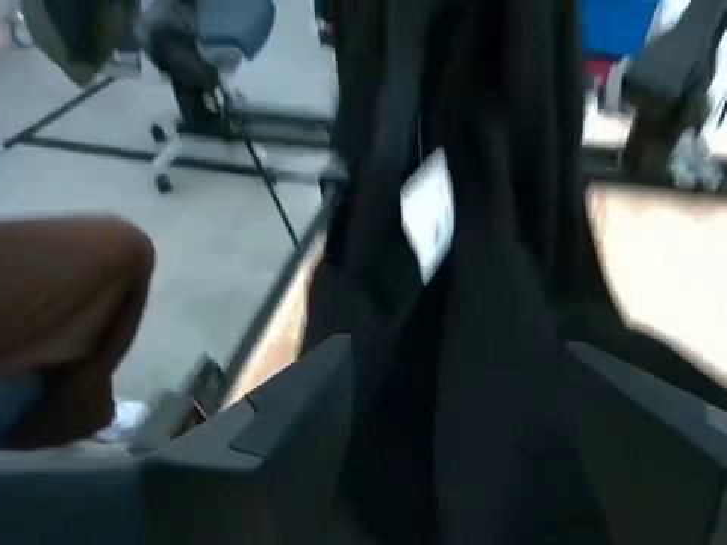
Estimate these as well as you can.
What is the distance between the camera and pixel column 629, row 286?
46.9 cm
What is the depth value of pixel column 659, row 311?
44.5 cm
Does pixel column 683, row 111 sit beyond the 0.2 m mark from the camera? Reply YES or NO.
YES
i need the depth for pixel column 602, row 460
8.4 cm
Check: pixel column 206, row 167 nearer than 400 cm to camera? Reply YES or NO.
YES
